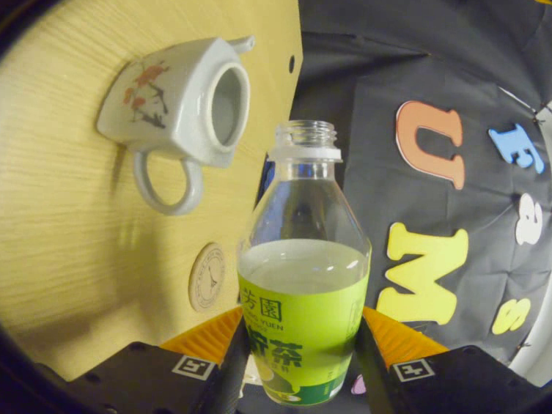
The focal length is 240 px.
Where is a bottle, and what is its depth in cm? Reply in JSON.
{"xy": [306, 244], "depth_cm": 9.7}
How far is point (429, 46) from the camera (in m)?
0.695
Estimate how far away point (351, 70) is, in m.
0.738
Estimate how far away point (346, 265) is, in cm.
9.6
